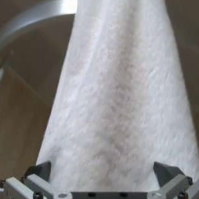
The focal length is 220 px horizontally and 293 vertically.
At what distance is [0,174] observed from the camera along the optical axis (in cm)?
90.2

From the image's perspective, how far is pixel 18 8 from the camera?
865mm

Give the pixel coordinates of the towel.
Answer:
(123, 80)

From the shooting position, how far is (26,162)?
39.60 inches

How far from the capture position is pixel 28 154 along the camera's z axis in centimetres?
102.7

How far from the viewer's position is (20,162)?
3.243 feet

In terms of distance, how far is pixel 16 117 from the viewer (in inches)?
40.89

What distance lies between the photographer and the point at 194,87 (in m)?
1.029

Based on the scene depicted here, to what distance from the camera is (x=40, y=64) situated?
3.351 ft
